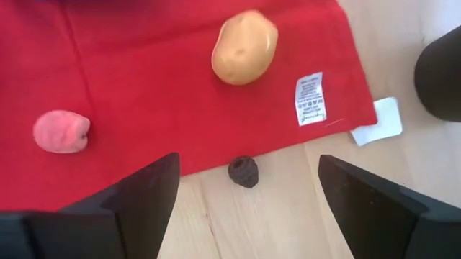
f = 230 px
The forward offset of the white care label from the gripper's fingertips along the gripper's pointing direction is 3.8 inches.
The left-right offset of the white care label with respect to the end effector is 2.3 inches right.
